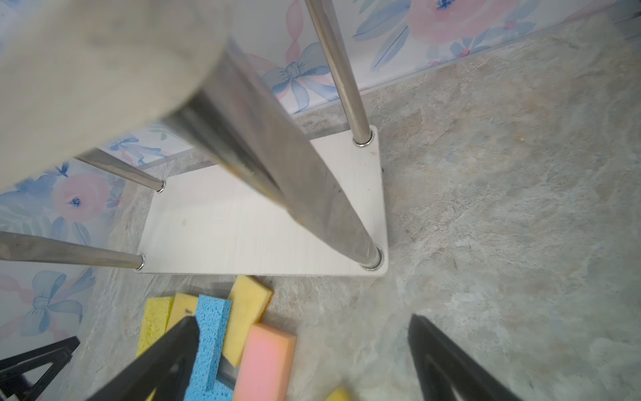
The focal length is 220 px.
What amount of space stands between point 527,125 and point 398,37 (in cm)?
22.6

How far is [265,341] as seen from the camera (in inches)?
13.06

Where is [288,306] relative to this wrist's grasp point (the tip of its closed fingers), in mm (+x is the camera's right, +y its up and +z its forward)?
(-24, -110, 271)

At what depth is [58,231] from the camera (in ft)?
2.05

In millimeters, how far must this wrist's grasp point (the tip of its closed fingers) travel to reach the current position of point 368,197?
227

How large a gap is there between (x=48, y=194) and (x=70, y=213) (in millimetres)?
67

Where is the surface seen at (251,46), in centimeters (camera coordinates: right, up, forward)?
(-9.2, 25.5, 39.5)

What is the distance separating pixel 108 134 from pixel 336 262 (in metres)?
0.27

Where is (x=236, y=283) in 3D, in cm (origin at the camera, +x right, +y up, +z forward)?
(-11.8, -13.7, 39.7)

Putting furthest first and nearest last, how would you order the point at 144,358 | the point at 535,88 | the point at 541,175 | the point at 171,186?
the point at 171,186, the point at 535,88, the point at 541,175, the point at 144,358

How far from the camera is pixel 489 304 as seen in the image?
260 mm

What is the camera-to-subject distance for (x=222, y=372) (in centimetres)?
37.7

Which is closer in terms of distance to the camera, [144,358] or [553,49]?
[144,358]

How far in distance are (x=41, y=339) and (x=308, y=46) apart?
90.6 centimetres

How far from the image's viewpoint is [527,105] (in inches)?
12.17

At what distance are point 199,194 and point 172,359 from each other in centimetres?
41.2

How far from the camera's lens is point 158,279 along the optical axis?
20.43 inches

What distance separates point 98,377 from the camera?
0.50 m

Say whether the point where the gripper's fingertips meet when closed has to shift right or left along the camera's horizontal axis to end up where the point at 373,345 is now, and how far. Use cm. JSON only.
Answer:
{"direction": "right", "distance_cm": 9.4}

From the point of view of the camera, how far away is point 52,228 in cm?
61.4

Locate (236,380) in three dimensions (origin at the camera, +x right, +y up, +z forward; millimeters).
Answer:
(-98, -249, 332)

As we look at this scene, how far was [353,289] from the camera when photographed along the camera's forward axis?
330mm

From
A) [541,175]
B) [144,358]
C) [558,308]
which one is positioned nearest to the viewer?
[144,358]

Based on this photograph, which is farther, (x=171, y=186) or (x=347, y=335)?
(x=171, y=186)

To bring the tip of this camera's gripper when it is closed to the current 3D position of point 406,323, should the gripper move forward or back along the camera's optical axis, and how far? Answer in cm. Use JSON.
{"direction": "forward", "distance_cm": 19.4}

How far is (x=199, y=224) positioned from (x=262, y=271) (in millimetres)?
172

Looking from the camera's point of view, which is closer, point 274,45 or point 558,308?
point 558,308
